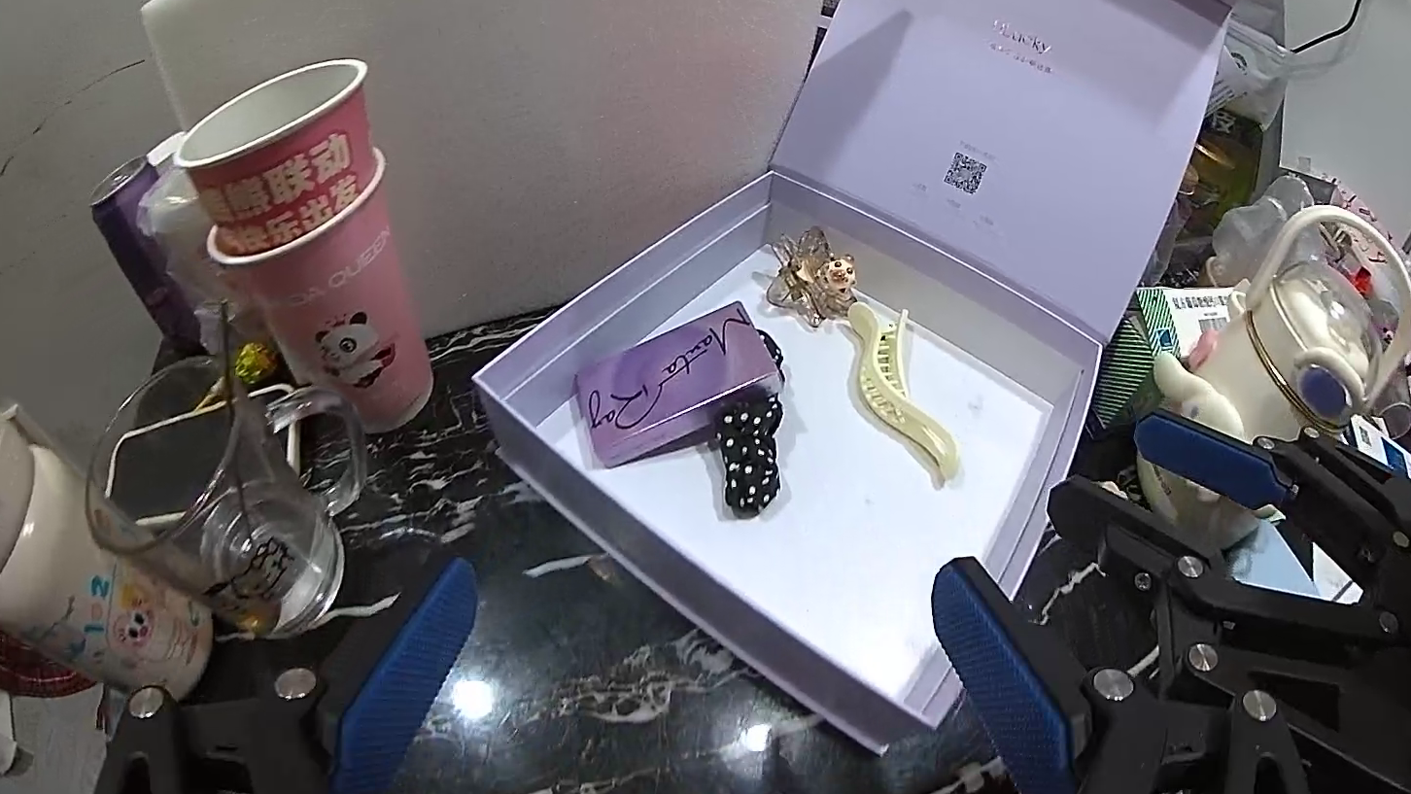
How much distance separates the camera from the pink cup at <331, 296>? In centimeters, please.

20.8

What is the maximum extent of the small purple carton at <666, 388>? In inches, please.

3.5

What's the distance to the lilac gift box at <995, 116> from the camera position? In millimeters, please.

269

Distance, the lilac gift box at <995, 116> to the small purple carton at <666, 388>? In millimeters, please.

229

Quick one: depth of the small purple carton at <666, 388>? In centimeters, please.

27.1

